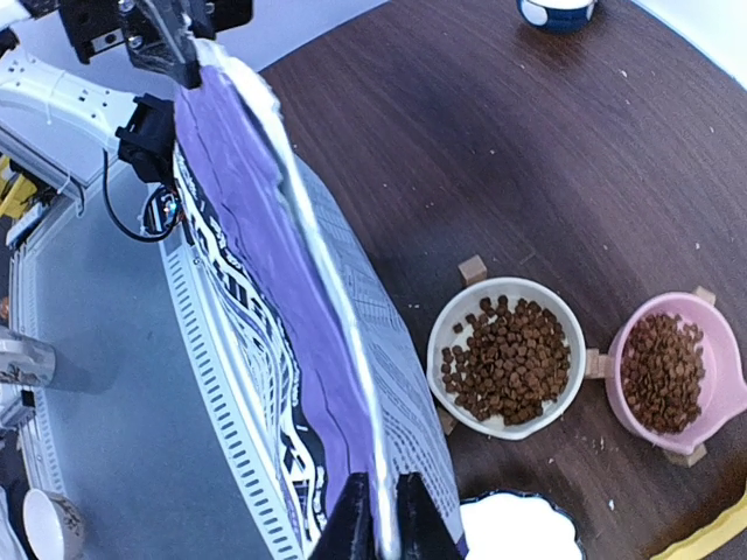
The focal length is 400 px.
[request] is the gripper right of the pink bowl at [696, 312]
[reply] no
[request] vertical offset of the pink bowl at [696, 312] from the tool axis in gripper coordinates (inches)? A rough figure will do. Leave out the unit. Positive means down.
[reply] 2
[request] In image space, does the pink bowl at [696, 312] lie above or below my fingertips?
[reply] above
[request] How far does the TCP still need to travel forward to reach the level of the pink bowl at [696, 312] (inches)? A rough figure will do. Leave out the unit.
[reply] 7
